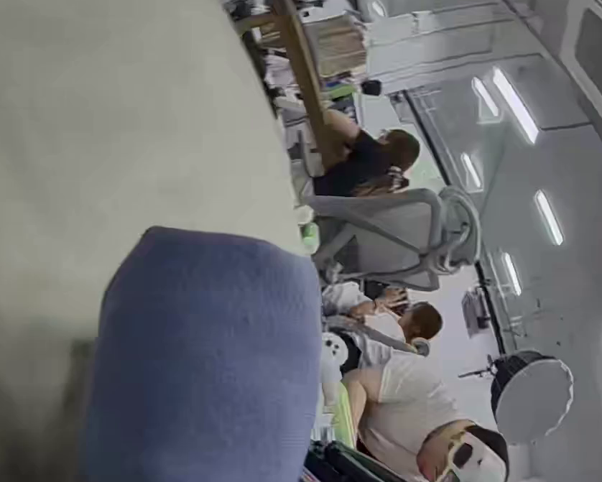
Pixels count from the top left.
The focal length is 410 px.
please estimate depth for the point at 121,94
[A] 0.2 ft
[B] 0.6 ft
[C] 0.3 ft
[B] 0.6 ft
Could you check which is nearer to the camera, the point at 407,11 or the point at 253,26?
[A] the point at 407,11
[B] the point at 253,26
[B] the point at 253,26
How much distance separates the camera from the point at 135,139?
[A] 3.3 ft
[B] 2.0 ft
[C] 0.7 ft
[D] 1.1 ft
[C] 0.7 ft
Could you estimate how far the point at 431,455 is from the camera?
[A] 1.9 ft
[B] 3.2 ft
[B] 3.2 ft
Is the separation between the point at 524,384 and the camera under 6 ft?
[A] Yes
[B] No
[B] No
Depth to the point at 465,40, please.
[A] 31.6 ft
[B] 20.6 ft
[B] 20.6 ft
